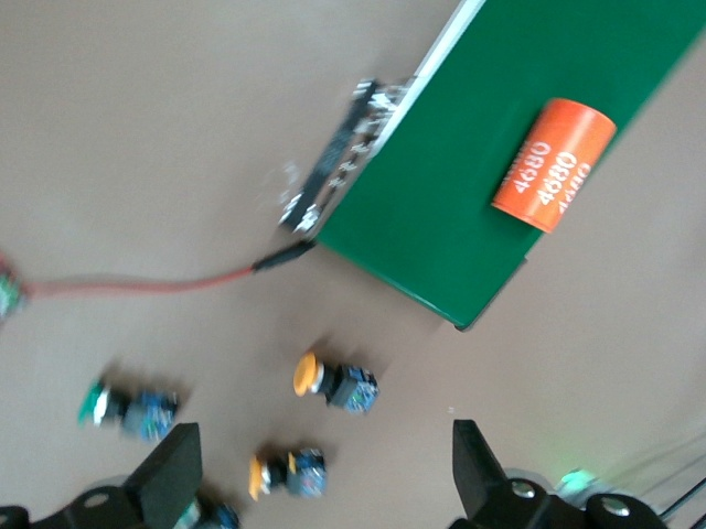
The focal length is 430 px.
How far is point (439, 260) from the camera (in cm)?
33.2
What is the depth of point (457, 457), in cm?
14.4
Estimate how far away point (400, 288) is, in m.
0.339
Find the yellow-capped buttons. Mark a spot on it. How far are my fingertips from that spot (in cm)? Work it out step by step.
Where the fingertips would meet: pixel (329, 430), depth ≈ 16.4 cm
Yellow-capped buttons: pixel (337, 380), depth ≈ 41.5 cm
Ahead = object depth - fingertip depth = 41.5 - 16.4 = 25.1 cm
Right of the fingertips ≈ -0.9 cm
Down from the fingertips ≈ 4.6 cm
Total distance = √(ahead² + right² + down²) = √(25.1² + (-0.9)² + 4.6²) = 25.5 cm
